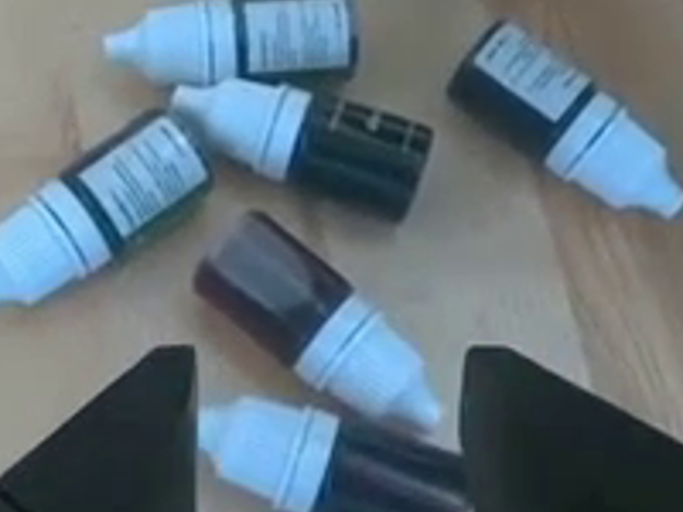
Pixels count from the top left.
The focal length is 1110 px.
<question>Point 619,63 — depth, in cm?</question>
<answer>23.7 centimetres or so.</answer>
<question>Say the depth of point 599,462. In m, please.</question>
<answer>Looks like 0.082 metres.</answer>
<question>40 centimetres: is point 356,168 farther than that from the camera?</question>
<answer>No</answer>
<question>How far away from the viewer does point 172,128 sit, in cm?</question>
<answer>About 19.6 centimetres.</answer>
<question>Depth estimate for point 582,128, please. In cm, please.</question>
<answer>21.0 centimetres, roughly.</answer>
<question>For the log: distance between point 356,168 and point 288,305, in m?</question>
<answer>roughly 0.030 metres</answer>
